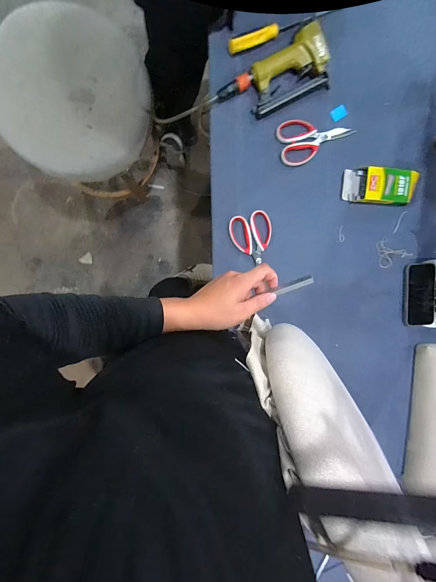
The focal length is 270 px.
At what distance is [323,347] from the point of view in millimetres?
711

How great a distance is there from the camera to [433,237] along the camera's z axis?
69.8 centimetres

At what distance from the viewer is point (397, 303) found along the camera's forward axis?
2.301 ft

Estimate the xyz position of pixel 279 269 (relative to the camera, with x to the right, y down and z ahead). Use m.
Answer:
(0.153, -0.054, 0.676)

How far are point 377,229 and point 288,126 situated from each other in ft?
1.117

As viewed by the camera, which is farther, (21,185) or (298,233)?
(21,185)

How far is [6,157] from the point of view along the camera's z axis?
125.0cm

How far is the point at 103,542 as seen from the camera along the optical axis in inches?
9.95

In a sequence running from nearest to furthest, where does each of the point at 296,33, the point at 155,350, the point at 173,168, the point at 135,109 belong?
the point at 155,350
the point at 296,33
the point at 135,109
the point at 173,168

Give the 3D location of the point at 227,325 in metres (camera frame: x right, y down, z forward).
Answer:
(0.014, 0.052, 0.400)

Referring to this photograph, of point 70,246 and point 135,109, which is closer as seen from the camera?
point 135,109

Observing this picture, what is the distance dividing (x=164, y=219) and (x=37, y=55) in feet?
2.442

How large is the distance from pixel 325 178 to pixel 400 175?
173 mm

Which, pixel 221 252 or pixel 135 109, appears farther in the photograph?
pixel 135 109

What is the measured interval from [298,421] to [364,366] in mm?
494

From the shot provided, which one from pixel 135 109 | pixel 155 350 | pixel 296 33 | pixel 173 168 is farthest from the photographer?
pixel 173 168

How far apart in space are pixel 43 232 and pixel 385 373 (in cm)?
152.6

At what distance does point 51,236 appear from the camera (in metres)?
1.333

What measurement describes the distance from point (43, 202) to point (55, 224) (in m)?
0.113

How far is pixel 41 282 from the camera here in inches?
53.34

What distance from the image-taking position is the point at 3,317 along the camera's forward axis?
10.87 inches

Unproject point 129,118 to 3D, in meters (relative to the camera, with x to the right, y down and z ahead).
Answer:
(-0.259, -0.506, 0.790)

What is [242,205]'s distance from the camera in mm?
649
